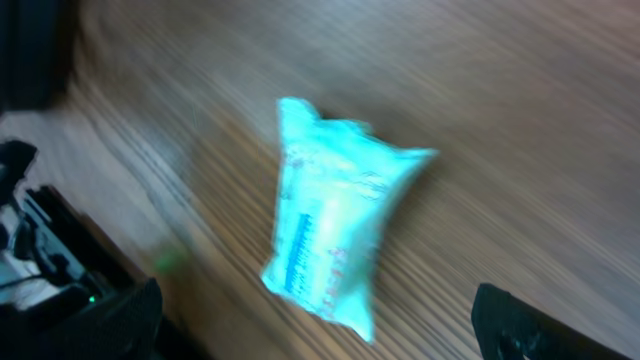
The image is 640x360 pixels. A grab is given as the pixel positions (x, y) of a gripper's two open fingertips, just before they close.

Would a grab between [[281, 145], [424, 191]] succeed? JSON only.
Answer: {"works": true}

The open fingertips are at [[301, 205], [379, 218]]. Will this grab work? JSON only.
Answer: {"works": false, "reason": "too_narrow"}

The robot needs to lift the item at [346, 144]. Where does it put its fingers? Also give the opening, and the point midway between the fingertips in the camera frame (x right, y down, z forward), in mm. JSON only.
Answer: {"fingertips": [[276, 193], [401, 239]], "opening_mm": 81, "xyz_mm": [10, 21, 191]}

